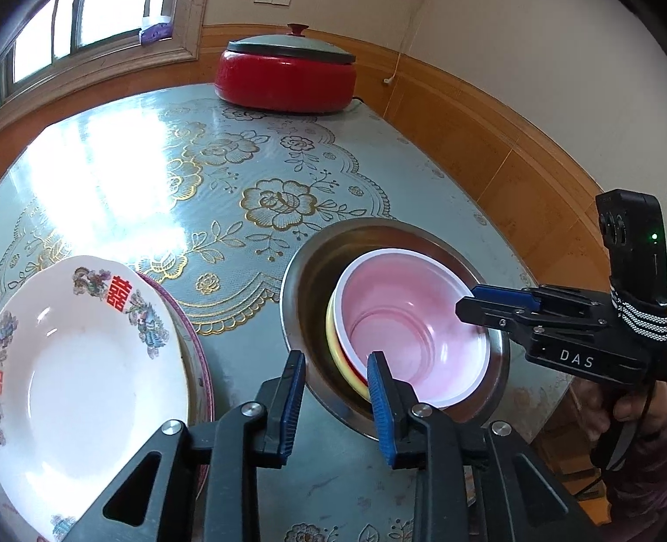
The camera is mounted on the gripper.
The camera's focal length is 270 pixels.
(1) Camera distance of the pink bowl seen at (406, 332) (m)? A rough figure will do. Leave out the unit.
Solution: 0.20
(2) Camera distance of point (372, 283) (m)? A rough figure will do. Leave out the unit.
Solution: 0.19
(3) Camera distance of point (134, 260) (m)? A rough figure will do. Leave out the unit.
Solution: 0.20
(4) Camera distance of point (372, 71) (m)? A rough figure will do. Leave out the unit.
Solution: 1.25
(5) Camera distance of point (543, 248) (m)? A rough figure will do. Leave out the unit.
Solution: 0.84
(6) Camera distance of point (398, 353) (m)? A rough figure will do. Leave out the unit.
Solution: 0.19
